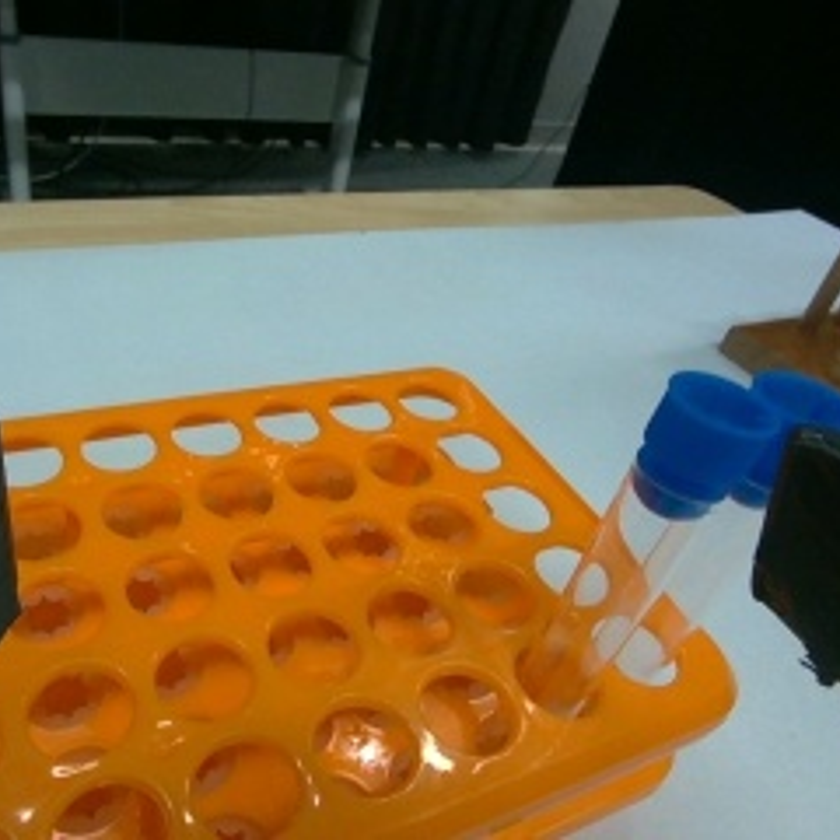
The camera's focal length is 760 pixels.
The estimate for the length of the blue cap located at (712, 428) is 2 cm.
